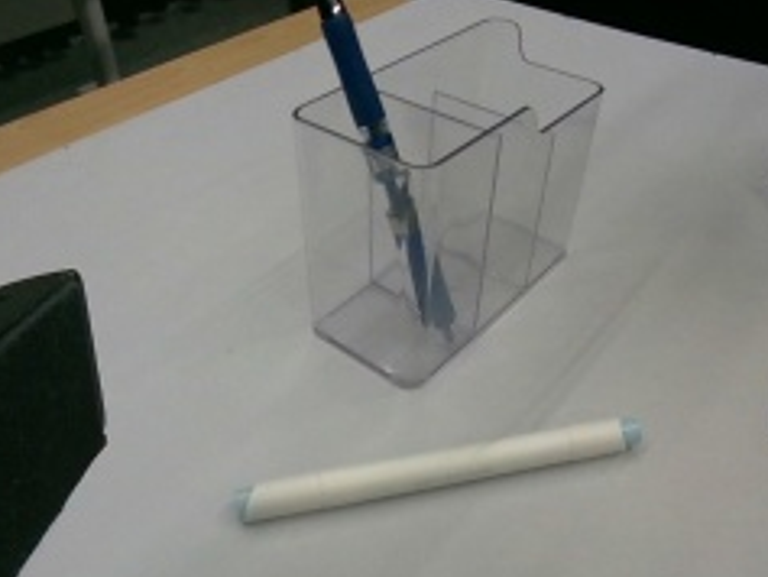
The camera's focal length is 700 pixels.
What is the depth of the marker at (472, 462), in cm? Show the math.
True span ≈ 14.5 cm
Opposite edges: (239, 506), (640, 432)
Apparent span = √((640 − 239)² + (506 − 432)²) = 408 px
Distance = focal length × true span / apparent span = 700 × 14.5 / 408 = 24.9 cm
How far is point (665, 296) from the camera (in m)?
0.325
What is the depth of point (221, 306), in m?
0.322
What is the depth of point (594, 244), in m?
0.356
